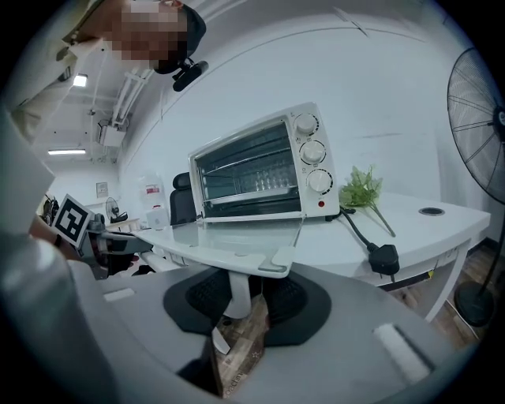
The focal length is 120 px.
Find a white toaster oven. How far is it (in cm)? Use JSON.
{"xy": [260, 170], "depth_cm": 52.9}
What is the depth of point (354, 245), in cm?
12.8
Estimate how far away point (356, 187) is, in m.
0.279
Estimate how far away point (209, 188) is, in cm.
42.9
